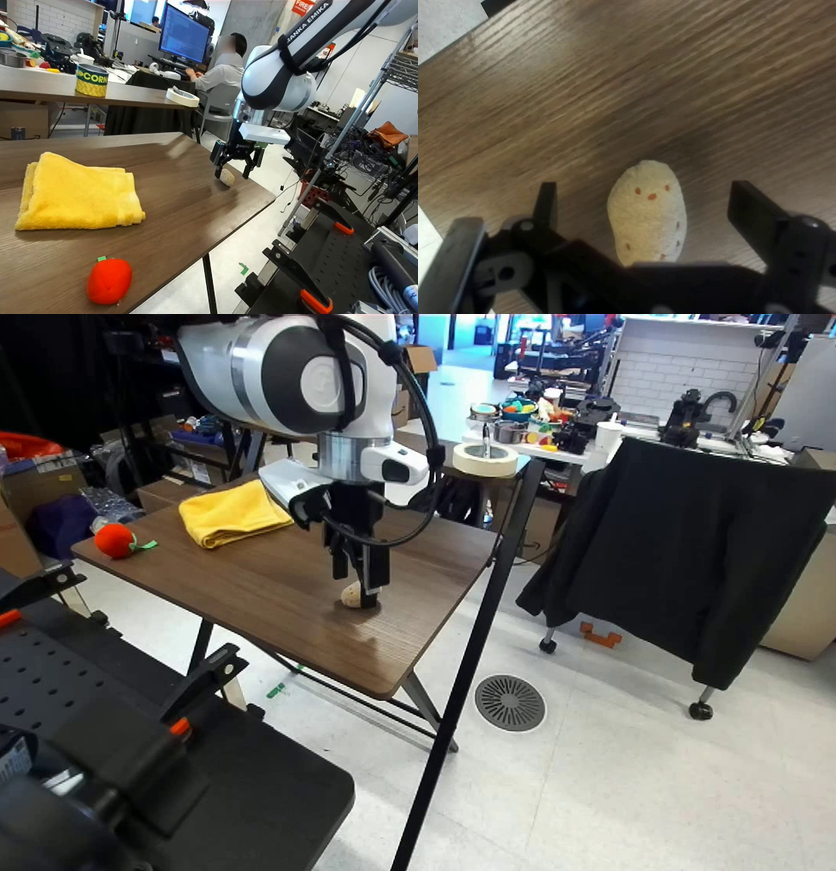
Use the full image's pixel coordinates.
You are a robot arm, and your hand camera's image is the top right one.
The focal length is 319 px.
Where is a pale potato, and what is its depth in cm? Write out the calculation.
Position in the image: (647, 218)
Endpoints: (608, 214), (686, 208)
Apparent size = √((686 − 608)² + (214 − 208)²) = 78 px
True size ≈ 4.1 cm
Depth = focal length × true size / apparent size = 319 × 4.1 / 78 = 16.8 cm
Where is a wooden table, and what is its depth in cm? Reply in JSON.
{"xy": [488, 143], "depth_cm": 19.2}
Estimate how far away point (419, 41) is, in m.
0.888
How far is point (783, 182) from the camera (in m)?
0.181
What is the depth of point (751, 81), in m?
0.172
